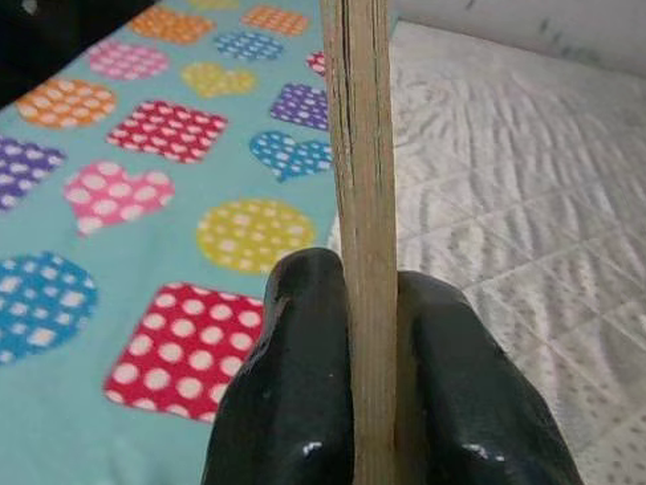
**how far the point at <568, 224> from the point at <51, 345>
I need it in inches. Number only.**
25.4

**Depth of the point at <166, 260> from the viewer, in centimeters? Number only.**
56.9

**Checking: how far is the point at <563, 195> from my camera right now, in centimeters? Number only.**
79.9

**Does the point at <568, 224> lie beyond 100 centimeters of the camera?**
No

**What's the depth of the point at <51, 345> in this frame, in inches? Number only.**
18.4

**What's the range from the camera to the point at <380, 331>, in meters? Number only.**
0.075

